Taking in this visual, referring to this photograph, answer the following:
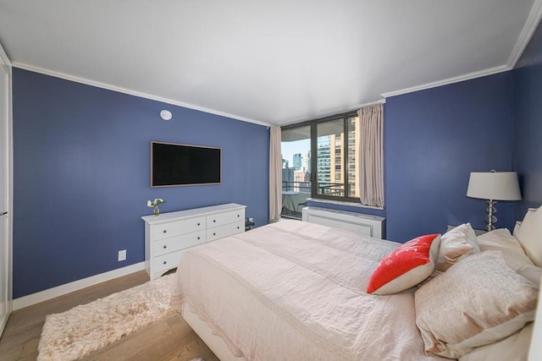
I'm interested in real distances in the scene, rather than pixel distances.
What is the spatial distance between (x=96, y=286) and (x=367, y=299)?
3.06 metres

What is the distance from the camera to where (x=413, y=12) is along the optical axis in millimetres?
1403

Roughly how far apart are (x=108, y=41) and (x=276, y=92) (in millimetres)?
1856

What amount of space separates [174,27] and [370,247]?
2.49 meters

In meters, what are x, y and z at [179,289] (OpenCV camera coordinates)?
(-0.78, 0.93, 1.69)

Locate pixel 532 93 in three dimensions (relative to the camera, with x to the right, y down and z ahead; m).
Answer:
(2.21, -0.74, 1.69)

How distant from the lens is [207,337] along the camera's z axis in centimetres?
151

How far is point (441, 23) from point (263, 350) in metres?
2.49

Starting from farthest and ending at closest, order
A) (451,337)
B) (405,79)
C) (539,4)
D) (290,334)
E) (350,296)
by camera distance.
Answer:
1. (405,79)
2. (539,4)
3. (350,296)
4. (290,334)
5. (451,337)

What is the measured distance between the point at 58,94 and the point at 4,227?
1.48 meters

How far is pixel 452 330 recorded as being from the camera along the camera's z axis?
0.76 m

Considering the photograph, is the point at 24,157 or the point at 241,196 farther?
the point at 241,196

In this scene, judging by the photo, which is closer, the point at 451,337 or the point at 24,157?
the point at 451,337

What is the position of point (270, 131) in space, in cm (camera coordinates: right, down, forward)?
(-1, -117, 475)

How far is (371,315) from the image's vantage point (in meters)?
0.99

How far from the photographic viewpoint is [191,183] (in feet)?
11.1

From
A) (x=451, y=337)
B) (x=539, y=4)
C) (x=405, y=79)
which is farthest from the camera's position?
(x=405, y=79)

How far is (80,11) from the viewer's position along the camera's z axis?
55.3 inches

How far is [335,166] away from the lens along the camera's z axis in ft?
13.0

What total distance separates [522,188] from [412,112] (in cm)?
138

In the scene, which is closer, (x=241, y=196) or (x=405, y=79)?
(x=405, y=79)

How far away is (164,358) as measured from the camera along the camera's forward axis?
5.00 ft

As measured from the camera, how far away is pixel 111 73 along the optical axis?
225 cm
